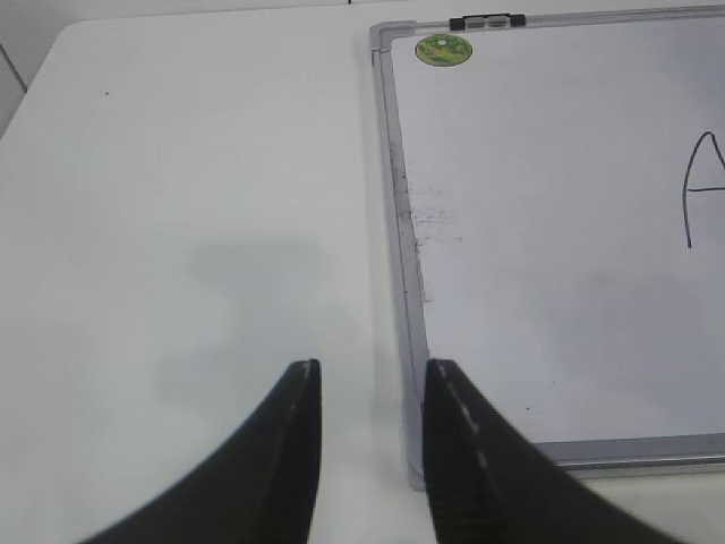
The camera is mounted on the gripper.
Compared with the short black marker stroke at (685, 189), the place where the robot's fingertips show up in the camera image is lower.
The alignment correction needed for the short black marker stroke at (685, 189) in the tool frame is 23.6 cm to the right and 3.3 cm down.
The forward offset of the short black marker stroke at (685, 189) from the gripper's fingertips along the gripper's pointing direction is 30.8 cm.
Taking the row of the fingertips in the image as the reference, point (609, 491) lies below it.
